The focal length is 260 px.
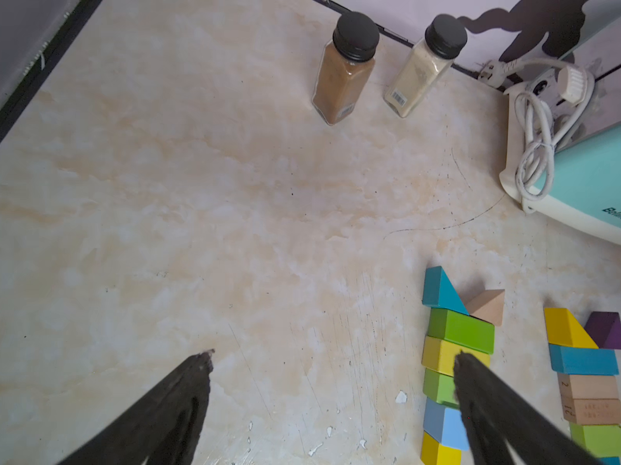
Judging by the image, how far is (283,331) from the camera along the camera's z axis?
0.264 meters

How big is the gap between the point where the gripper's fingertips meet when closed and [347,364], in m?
0.191

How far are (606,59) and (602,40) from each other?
3.5 cm

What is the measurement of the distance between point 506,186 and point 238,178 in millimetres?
347

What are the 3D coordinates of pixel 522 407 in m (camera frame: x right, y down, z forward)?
(0.056, 0.043, 0.066)

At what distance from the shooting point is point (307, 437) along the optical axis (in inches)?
9.78

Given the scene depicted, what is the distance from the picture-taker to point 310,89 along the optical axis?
33.0cm

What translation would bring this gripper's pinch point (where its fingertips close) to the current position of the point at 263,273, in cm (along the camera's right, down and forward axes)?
(-5.4, -0.8, 17.6)

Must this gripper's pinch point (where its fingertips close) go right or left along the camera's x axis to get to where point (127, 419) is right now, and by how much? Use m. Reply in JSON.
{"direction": "left", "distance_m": 0.052}

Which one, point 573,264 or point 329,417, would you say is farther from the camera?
point 573,264

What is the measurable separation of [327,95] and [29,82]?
0.992 feet

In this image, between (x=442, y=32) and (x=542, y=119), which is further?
(x=542, y=119)

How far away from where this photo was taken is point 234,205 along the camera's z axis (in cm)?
28.1

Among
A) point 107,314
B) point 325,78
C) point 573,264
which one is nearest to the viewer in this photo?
point 107,314

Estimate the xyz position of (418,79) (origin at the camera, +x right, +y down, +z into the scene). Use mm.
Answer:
(127, -168, 290)

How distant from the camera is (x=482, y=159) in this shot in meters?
0.360

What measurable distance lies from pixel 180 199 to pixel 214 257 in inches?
2.63

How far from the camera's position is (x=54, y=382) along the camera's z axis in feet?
0.745

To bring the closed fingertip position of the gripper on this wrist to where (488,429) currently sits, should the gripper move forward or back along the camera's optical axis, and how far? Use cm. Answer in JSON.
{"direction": "back", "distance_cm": 1.9}

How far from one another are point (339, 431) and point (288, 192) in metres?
0.232

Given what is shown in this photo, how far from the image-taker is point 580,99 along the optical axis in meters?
0.261

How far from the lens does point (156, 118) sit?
286 mm

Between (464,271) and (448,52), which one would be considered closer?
(448,52)

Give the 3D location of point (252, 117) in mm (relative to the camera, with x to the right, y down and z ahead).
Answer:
(-67, -127, 306)

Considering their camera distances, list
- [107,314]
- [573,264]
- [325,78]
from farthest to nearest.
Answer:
[573,264] > [325,78] > [107,314]

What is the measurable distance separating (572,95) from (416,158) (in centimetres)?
17.1

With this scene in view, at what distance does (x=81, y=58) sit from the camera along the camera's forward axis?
28.6cm
